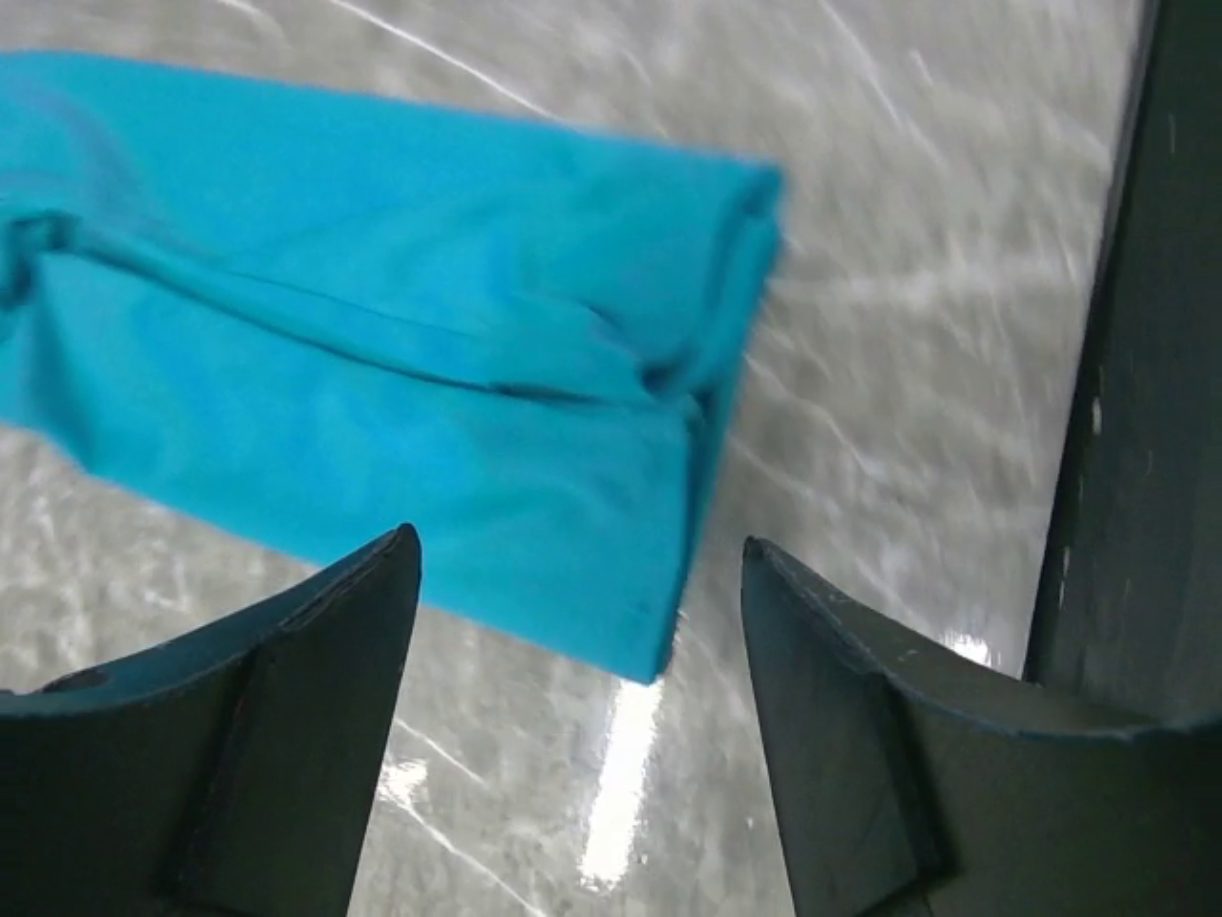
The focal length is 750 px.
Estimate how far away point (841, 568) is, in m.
0.279
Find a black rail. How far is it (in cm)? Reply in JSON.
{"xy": [1156, 381], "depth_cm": 25.6}
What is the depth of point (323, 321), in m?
0.343
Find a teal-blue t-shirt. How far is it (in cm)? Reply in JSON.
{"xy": [382, 306], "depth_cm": 33.7}
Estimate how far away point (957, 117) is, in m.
0.285
